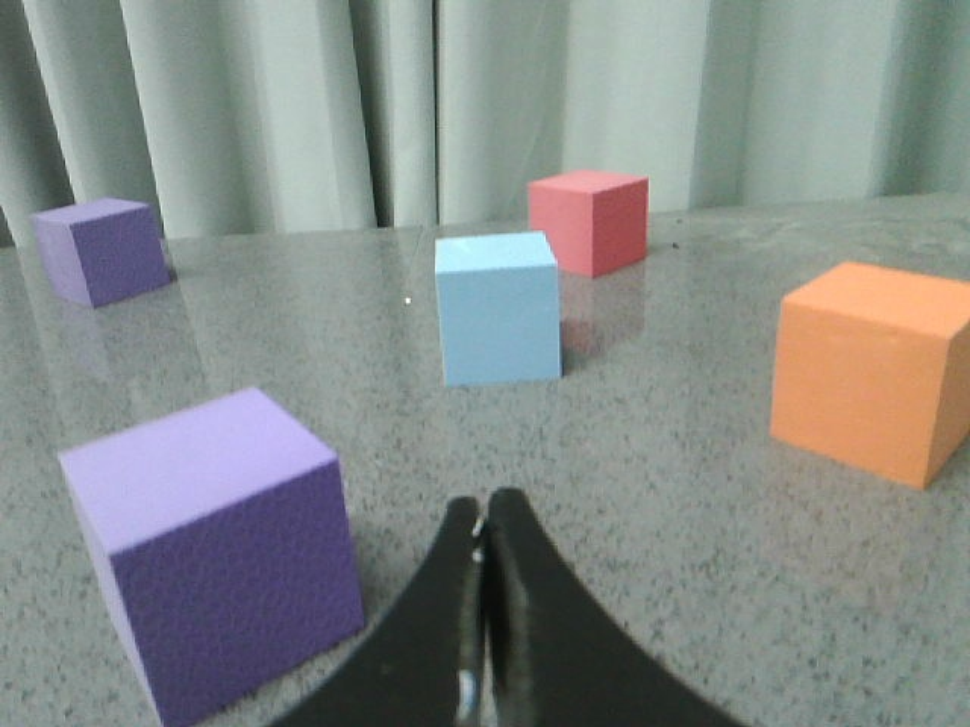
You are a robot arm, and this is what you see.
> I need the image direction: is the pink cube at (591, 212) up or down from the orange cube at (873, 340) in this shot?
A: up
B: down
A: up
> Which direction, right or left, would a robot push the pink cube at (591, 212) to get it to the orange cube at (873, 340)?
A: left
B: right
B: right
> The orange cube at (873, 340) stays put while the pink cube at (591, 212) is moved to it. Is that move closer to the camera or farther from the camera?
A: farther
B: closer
B: closer
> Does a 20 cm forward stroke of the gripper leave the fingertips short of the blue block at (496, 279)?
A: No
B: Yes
B: Yes
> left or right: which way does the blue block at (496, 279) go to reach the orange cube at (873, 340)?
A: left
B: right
B: right
